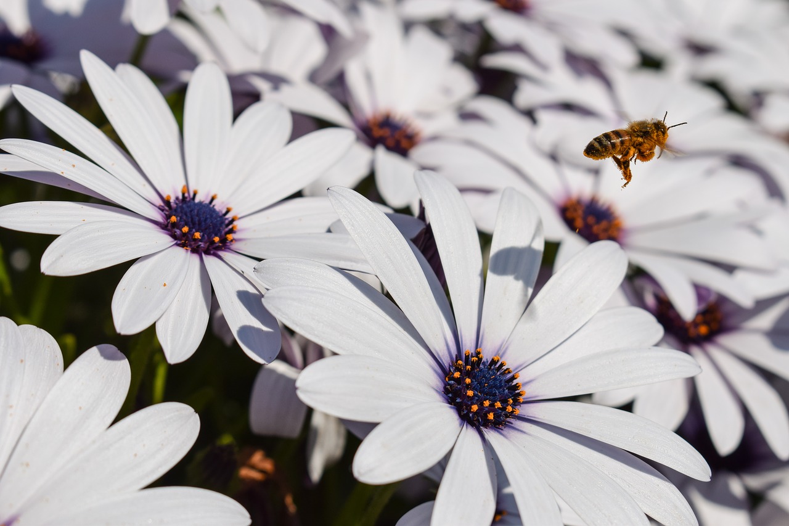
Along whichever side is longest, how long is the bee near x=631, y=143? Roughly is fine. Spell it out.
eighteen millimetres
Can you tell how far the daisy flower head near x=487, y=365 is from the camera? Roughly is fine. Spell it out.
one hundred eighty-nine millimetres
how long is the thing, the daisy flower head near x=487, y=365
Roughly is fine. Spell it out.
seventy-one millimetres
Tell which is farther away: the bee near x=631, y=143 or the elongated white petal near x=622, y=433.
the bee
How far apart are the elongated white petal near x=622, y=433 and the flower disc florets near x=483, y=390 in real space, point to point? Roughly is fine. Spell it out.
twenty-one millimetres
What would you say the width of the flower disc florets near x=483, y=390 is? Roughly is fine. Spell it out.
twelve millimetres
